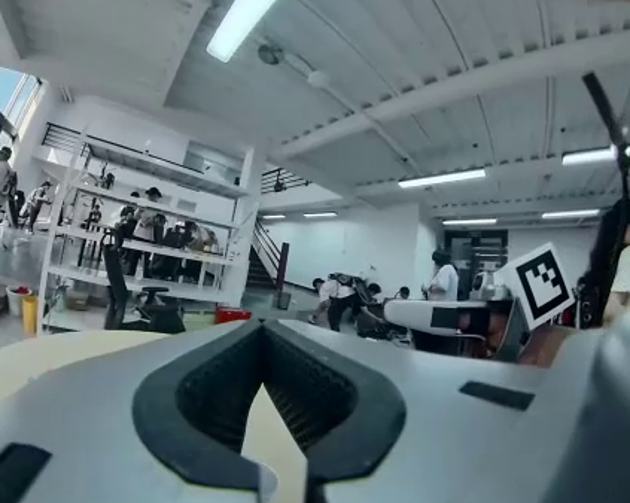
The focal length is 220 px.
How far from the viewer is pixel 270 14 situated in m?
1.084

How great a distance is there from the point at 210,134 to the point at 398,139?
8.177 feet

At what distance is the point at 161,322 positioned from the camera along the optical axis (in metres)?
1.379

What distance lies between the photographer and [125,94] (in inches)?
61.54

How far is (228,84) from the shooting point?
186.0 centimetres

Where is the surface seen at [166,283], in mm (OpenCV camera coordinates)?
(-1662, 426, 2217)

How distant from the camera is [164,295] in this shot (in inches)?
71.89

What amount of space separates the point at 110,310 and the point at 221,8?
2.430 metres

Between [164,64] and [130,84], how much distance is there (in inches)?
24.84

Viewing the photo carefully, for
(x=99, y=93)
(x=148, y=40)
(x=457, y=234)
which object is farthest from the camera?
(x=457, y=234)

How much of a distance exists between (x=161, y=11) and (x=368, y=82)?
1.947 m

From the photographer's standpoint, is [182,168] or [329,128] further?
[329,128]

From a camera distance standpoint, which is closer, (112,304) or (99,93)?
(112,304)

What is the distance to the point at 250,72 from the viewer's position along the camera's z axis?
5.592ft

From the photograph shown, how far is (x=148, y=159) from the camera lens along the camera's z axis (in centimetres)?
160.5

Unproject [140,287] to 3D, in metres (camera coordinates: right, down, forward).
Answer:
(-1.508, 0.388, 1.627)

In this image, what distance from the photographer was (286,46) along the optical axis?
141.9 centimetres

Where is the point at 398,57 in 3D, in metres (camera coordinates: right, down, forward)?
(0.797, -1.547, 1.476)

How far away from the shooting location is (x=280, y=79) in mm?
1828

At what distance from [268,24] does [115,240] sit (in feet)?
6.734

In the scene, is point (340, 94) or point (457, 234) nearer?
point (340, 94)

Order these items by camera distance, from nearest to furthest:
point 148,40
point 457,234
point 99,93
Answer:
1. point 148,40
2. point 99,93
3. point 457,234

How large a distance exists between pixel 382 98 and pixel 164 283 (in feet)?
10.246
